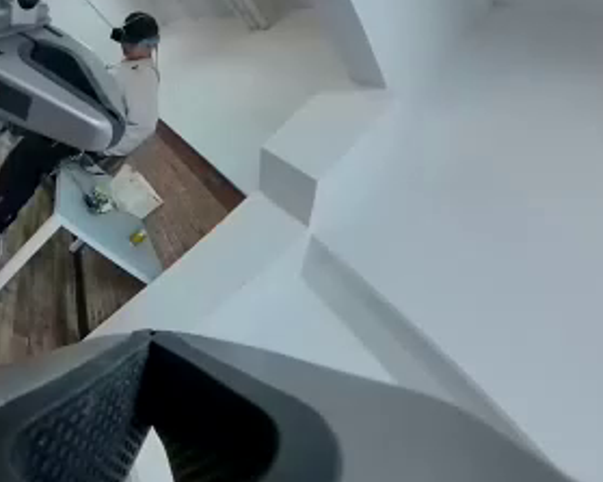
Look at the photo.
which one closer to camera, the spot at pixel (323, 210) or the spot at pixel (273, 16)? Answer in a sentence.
Comparing the spot at pixel (323, 210) with the spot at pixel (273, 16), the nearer to the camera is the spot at pixel (323, 210).
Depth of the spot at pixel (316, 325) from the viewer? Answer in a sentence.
Measured from the camera, the spot at pixel (316, 325) is 1.30 metres away.
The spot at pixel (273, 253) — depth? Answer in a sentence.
From where the picture was taken, the spot at pixel (273, 253) is about 1.31 metres away.
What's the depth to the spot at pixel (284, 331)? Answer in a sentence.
From the viewpoint of this photo, the spot at pixel (284, 331) is 1.33 metres away.
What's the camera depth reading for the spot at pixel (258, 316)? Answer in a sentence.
The z-distance from the camera to the spot at pixel (258, 316) is 1.39 metres.
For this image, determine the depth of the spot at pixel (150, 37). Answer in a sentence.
Seen from the camera, the spot at pixel (150, 37) lies at a depth of 1.36 metres.
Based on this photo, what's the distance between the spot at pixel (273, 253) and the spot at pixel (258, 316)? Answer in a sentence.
The Euclidean distance from the spot at pixel (273, 253) to the spot at pixel (258, 316) measures 0.28 metres.
